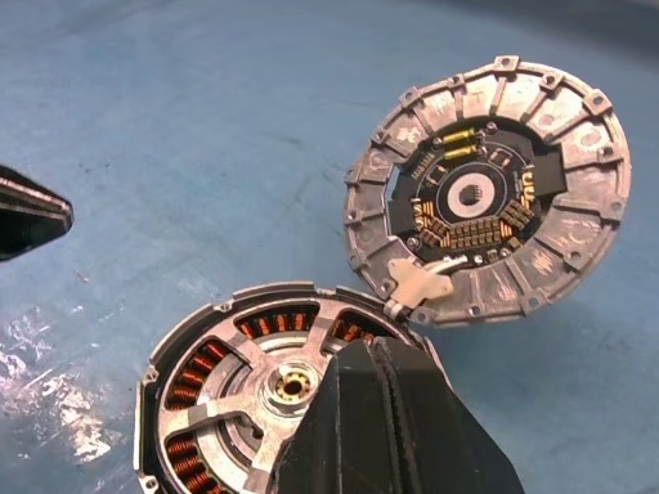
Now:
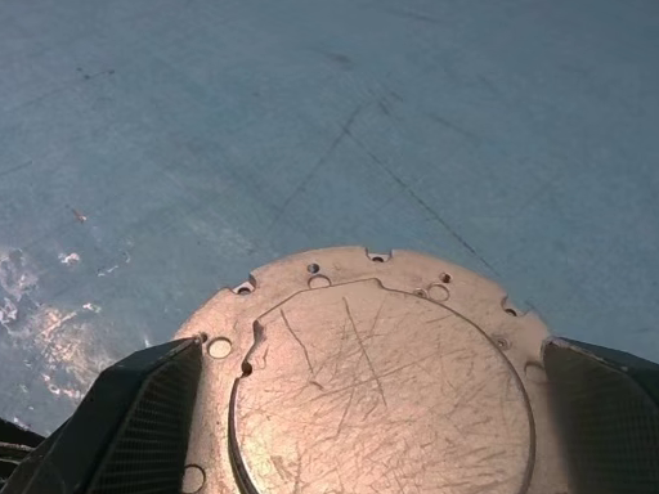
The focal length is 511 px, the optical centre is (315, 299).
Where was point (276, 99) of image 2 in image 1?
[239, 177]
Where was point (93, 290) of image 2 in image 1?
[94, 332]
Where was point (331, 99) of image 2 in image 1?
[284, 174]
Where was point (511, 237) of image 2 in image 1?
hidden
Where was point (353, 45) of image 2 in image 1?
[303, 130]
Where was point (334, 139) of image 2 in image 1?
[286, 205]
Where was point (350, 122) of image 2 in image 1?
[300, 191]
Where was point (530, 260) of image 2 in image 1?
hidden
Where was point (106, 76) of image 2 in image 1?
[102, 169]
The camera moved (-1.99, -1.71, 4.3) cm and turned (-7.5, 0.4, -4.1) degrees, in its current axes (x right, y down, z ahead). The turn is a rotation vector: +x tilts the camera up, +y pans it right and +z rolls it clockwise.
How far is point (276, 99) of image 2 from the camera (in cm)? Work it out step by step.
Same point in image 1: (239, 177)
Lens distortion: small
With the camera's turn undone = (239, 177) rotated by (7.5, -0.4, 4.1) degrees = (244, 98)
Disparity in x = 244 - 276 = -32 px
Pixels from centre = 244 - 315 = -71 px
Depth = (focal length * move right - pixels from centre * move ahead) / disparity = (511 * (-1.99) - (-71) * 4.3) / (-32) = (-1016.89 - (-305.3)) / (-32) = -711.59 / (-32) = 22.2 cm
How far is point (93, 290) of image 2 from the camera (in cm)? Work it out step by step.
Same point in image 1: (94, 332)
Lens distortion: small
With the camera's turn undone = (94, 332) rotated by (7.5, -0.4, 4.1) degrees = (90, 249)
Disparity in y = 249 - 290 = -41 px
Pixels from centre = 249 - 299 = -50 px
Depth = (focal length * move down - pixels from centre * move ahead) / disparity = (511 * (-1.71) - (-50) * 4.3) / (-41) = (-873.81 - (-215)) / (-41) = -658.81 / (-41) = 16.1 cm
